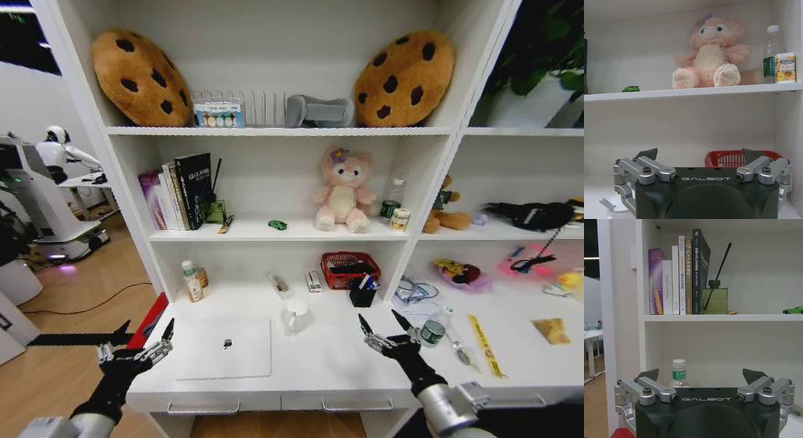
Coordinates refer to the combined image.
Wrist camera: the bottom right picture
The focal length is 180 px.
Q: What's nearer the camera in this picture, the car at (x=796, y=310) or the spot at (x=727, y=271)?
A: car at (x=796, y=310)
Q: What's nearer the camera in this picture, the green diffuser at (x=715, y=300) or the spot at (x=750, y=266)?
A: green diffuser at (x=715, y=300)
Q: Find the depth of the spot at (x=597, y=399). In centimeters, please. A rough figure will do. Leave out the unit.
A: 228
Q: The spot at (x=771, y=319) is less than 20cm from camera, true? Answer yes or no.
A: no
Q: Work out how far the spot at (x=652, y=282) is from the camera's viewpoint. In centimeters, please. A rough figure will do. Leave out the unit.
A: 56
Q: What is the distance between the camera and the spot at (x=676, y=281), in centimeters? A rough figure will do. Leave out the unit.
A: 55
